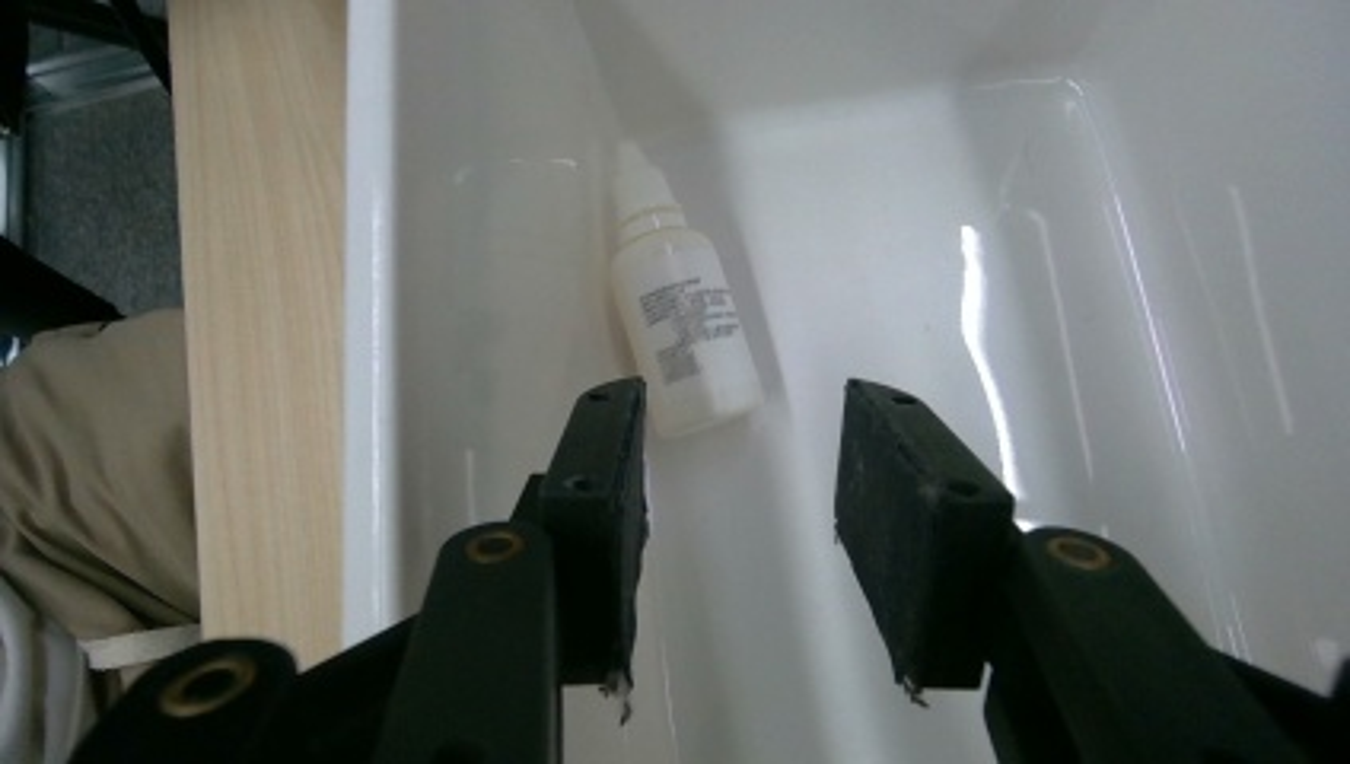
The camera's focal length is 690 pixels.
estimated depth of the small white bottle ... 0.188 m
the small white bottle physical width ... 0.029 m
